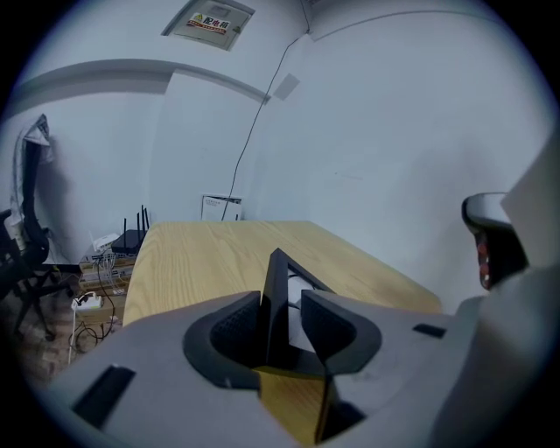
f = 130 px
1. How far is the point at x=370, y=182 located from the point at x=315, y=182?
1. 25.0 centimeters
2. 12.0 centimeters
3. 52.4 centimeters
1. 25.0 centimeters
2. For the log: distance between the point at x=332, y=233 and the point at x=341, y=187?
1. 19.4 centimeters
2. 62.0 centimeters
3. 34.7 centimeters
1. 19.4 centimeters
3. Checking: how far is the point at x=315, y=182 from my camera right now?
1. 261.7 centimeters
2. 59.9 centimeters
3. 547.0 centimeters
4. 125.2 centimeters
2. 59.9 centimeters
